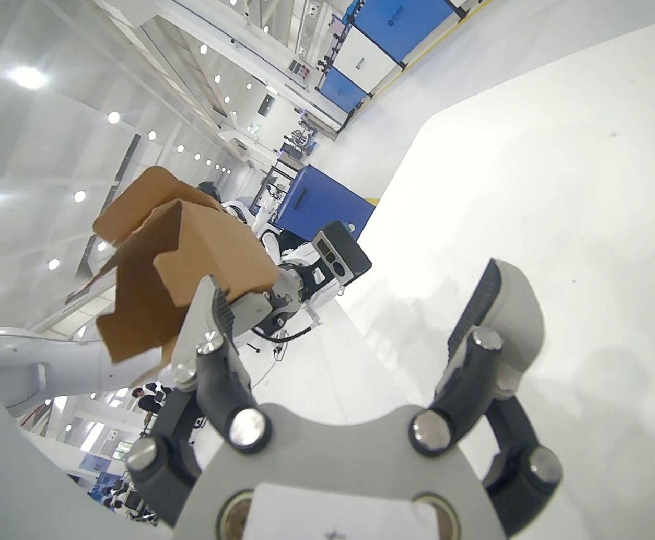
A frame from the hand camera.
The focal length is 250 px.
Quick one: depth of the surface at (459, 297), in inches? Roughly 13.8 inches.
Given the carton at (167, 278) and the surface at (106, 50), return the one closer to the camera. Looks like the carton at (167, 278).
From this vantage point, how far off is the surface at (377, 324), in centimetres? Estimated at 48.3 centimetres.
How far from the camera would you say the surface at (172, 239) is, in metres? 0.198 metres from the camera.
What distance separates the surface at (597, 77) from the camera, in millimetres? That's 293 millimetres.
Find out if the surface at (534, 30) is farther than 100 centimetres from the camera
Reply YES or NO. YES.
